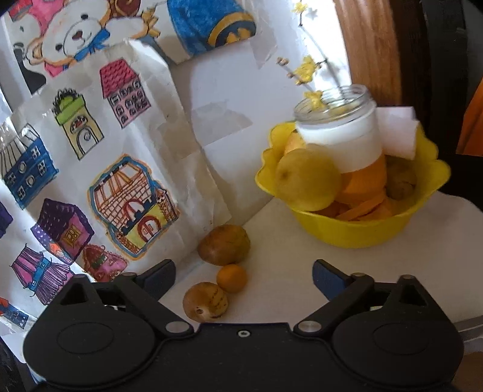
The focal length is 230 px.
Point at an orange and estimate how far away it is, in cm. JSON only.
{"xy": [232, 278], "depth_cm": 24.8}
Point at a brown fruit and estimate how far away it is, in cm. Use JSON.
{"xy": [225, 245], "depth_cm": 25.9}
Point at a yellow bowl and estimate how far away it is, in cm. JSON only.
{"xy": [433, 172], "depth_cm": 16.7}
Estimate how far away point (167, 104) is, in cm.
19.4
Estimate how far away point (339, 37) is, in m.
0.21
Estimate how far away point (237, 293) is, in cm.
25.8
